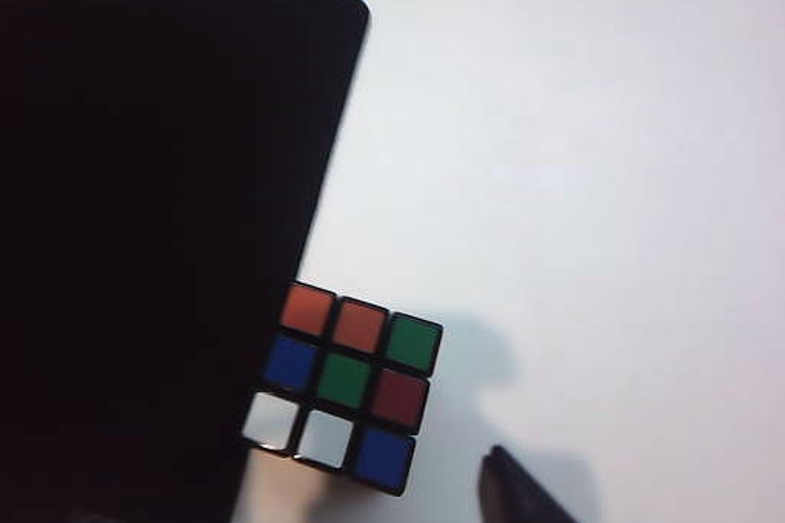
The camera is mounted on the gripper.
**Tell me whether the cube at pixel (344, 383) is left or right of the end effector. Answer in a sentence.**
To reach the cube at pixel (344, 383), the hand has to go right.

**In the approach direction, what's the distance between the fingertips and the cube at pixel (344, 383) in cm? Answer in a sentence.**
Looking down the gripper's axis, the fingertips are behind the cube at pixel (344, 383) by 10.7 centimetres.

